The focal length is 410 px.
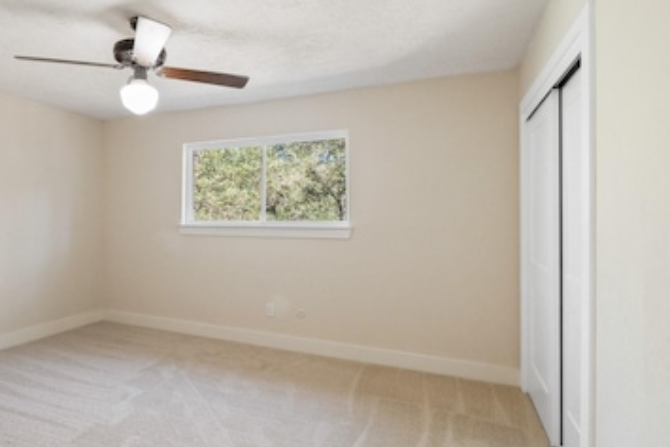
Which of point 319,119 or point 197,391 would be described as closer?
point 197,391

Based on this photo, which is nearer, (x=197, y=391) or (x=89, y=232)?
(x=197, y=391)

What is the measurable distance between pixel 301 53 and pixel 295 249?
1761 millimetres

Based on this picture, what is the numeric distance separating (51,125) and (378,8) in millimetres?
3378

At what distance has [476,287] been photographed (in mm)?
3602

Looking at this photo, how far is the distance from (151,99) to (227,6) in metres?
0.66

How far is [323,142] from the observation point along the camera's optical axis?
3.98 metres

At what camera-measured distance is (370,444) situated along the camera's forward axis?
95.3 inches

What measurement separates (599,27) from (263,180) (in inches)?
112

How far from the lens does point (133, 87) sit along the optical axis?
211cm

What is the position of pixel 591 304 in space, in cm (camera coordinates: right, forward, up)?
(89, 183, -30)

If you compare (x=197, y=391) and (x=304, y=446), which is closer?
(x=304, y=446)

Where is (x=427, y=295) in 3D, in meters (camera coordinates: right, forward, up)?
(0.66, 3.68, -0.59)

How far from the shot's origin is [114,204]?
436cm

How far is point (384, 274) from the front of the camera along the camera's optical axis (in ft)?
12.3

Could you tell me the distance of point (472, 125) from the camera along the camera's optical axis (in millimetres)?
3590

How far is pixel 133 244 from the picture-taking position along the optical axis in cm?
431

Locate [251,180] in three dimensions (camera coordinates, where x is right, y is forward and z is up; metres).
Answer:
(-0.90, 4.11, 0.44)

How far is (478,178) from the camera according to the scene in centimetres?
358

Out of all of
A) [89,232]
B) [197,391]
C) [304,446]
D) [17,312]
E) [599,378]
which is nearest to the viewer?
[599,378]

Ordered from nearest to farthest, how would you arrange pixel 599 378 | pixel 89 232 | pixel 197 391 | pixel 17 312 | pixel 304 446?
1. pixel 599 378
2. pixel 304 446
3. pixel 197 391
4. pixel 17 312
5. pixel 89 232

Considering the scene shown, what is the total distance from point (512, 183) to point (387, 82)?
1.25m

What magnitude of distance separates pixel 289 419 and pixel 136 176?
10.3 ft
